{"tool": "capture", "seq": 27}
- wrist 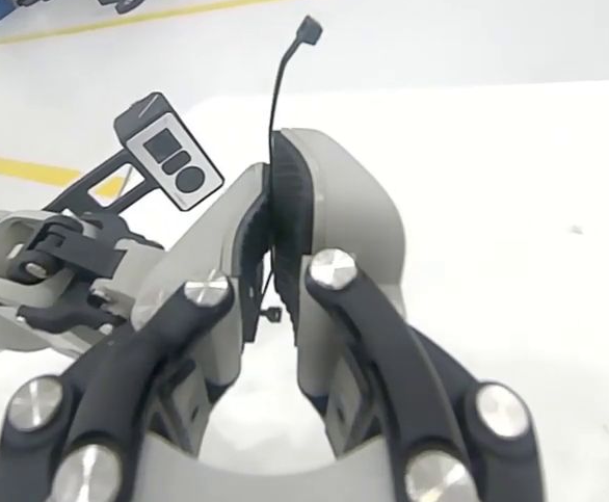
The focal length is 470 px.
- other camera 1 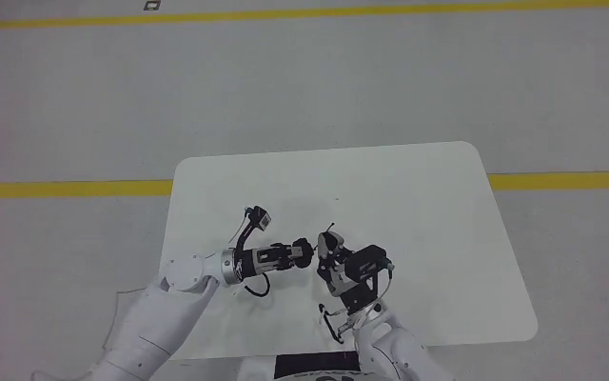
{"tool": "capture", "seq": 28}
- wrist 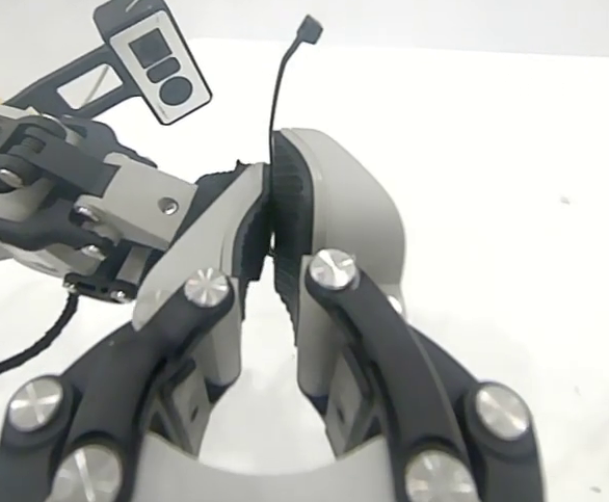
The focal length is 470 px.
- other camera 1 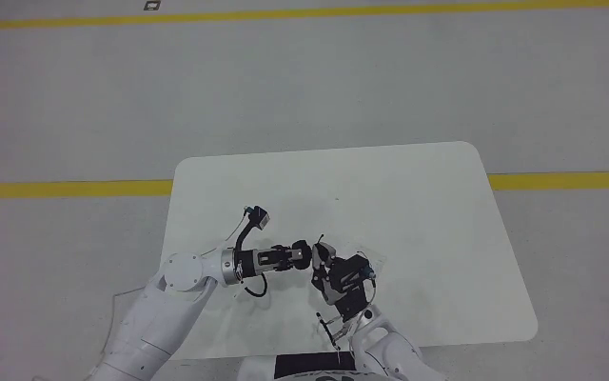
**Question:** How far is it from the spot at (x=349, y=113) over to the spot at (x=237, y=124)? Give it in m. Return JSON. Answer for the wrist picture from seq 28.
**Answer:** {"estimate_m": 0.12}

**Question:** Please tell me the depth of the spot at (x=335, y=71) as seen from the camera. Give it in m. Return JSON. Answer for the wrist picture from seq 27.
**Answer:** {"estimate_m": 1.81}

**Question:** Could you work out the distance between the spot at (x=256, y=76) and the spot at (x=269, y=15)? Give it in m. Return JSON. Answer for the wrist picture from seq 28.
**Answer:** {"estimate_m": 1.63}

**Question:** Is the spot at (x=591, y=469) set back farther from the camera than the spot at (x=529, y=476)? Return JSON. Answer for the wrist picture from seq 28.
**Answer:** {"estimate": true}

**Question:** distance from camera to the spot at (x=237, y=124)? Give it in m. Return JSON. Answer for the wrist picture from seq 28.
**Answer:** {"estimate_m": 0.50}

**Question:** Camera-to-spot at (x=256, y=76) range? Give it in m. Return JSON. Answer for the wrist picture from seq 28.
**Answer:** {"estimate_m": 0.54}

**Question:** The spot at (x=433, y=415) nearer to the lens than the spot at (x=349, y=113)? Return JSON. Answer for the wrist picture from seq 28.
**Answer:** {"estimate": true}

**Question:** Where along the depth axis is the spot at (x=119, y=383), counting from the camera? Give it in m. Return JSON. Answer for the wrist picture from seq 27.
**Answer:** {"estimate_m": 0.07}

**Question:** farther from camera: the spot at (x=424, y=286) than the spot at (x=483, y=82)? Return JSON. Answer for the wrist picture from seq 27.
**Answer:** {"estimate": false}

